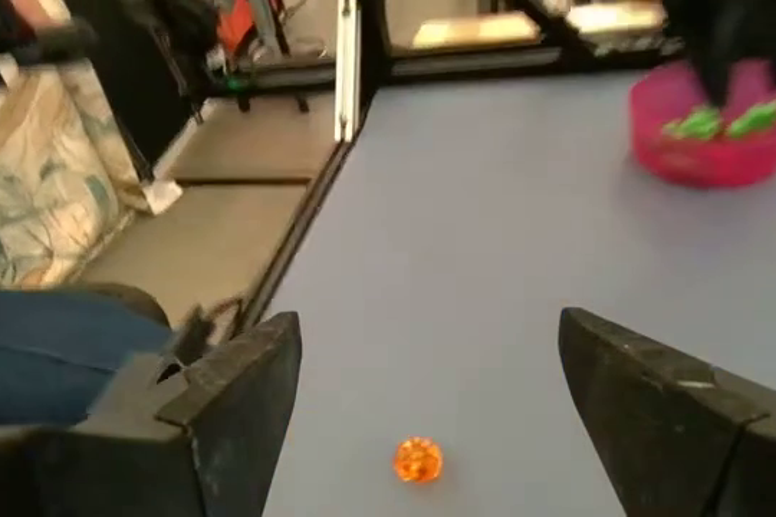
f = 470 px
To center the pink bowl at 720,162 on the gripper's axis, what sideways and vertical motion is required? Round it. Lining up the fingers on the pink bowl at 720,162 means moving them 22 cm to the right and 0 cm up.
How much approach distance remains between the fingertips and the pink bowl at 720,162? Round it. The pink bowl at 720,162 lies ahead of the gripper tips, along the gripper axis, by 22 cm.
